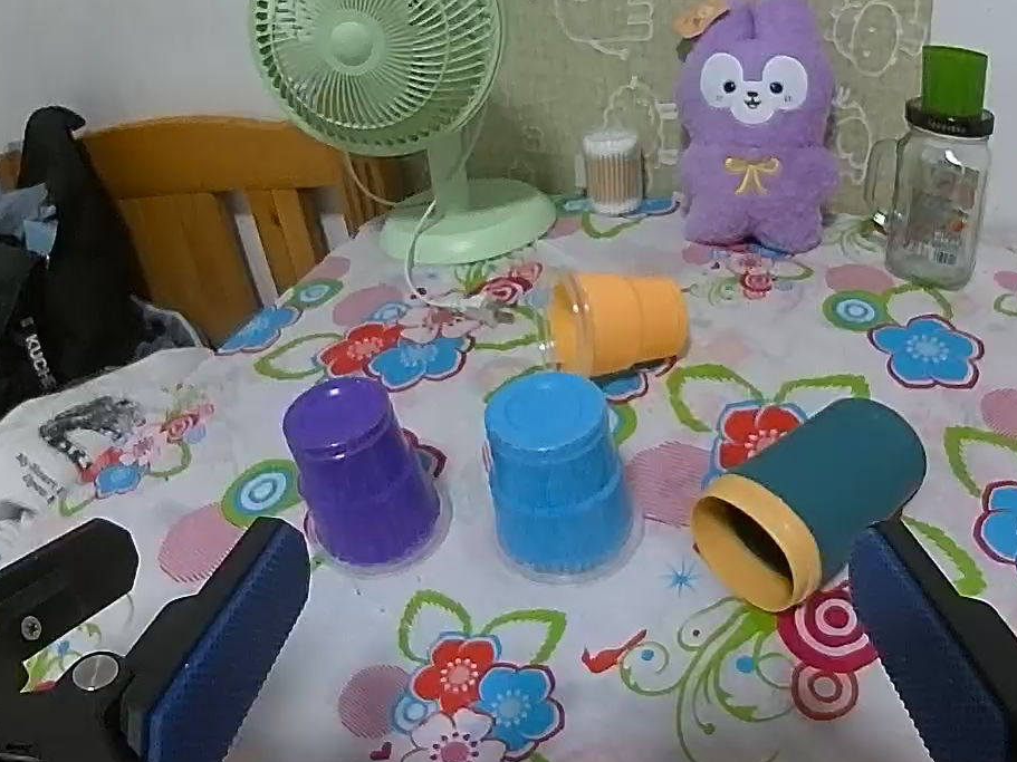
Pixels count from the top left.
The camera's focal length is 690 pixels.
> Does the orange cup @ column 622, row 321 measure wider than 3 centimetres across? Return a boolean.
True
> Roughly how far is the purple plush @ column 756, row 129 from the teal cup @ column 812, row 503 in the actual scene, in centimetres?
About 36.1 centimetres, straight-line.
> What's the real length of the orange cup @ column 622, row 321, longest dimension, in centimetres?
Looks like 9.2 centimetres.
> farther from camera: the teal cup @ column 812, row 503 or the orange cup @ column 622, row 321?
I think the orange cup.
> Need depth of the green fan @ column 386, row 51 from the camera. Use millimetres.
Around 469 millimetres.
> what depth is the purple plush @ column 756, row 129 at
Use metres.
About 0.531 metres from the camera.
